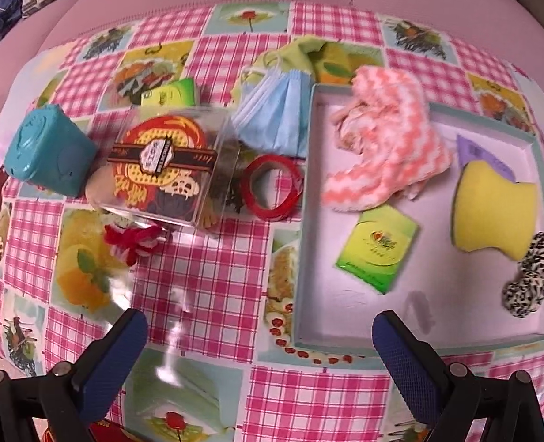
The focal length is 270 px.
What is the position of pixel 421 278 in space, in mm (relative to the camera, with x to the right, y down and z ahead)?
(132, 49, 209)

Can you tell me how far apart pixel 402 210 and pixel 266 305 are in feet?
0.478

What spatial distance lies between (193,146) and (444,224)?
229 mm

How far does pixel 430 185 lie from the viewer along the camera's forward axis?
22.7 centimetres

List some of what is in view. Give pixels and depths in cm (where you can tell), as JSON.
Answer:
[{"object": "red-yellow label", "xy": [169, 168], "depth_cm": 18.8}, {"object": "pink-white cloth", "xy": [390, 141], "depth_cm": 17.9}, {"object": "purple packet", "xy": [482, 153], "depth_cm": 21.0}, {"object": "shallow tray", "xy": [308, 230], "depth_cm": 22.1}, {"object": "blue face mask", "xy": [279, 115], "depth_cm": 23.3}, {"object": "yellow sponge", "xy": [493, 208]}]

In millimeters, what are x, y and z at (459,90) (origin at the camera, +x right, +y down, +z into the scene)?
(243, -169, 258)

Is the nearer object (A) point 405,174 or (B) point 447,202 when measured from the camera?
(A) point 405,174

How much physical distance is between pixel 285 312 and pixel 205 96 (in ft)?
0.781

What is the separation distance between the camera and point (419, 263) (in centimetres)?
21.2

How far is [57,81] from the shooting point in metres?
0.312

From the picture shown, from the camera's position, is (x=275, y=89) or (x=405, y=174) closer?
(x=405, y=174)

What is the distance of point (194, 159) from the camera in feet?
0.613

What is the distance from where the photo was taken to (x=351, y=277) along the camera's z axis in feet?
0.710

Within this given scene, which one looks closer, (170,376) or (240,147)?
(170,376)

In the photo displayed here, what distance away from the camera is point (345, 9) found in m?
0.302

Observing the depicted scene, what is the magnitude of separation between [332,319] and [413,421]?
0.137 meters

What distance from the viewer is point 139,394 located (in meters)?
0.197

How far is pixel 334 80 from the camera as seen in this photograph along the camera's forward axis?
27.1cm
